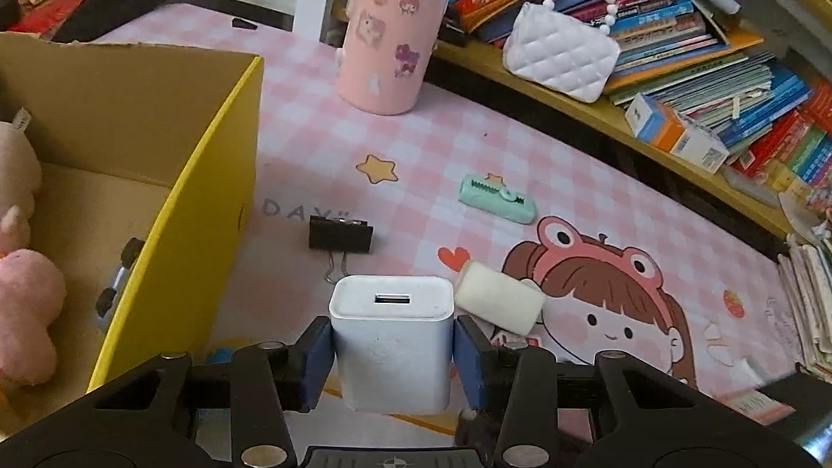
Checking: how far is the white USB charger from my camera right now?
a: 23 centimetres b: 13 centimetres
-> b
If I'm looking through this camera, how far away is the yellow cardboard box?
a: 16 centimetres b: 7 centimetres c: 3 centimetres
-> a
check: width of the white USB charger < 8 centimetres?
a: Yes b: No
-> a
